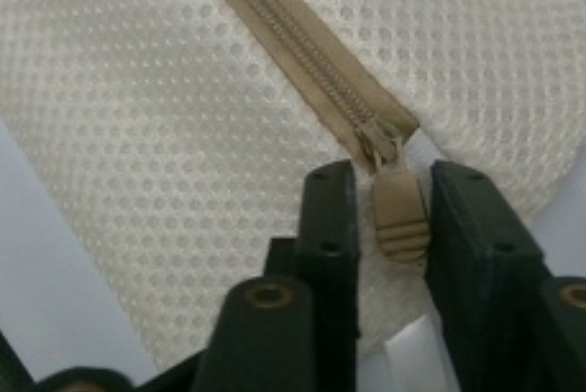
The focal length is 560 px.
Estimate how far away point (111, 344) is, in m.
0.15
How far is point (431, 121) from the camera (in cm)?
10.3
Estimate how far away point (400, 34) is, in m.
0.11
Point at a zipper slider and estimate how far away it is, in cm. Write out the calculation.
Location: (400, 216)
Edge pixels: (385, 125), (407, 259)
Apparent size = √((407 − 385)² + (259 − 125)²) = 136 px
Physical size ≈ 2.5 cm
Depth = focal length × physical size / apparent size = 560 × 2.5 / 136 = 10.3 cm
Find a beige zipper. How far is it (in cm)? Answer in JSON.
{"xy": [362, 114], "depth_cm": 10.5}
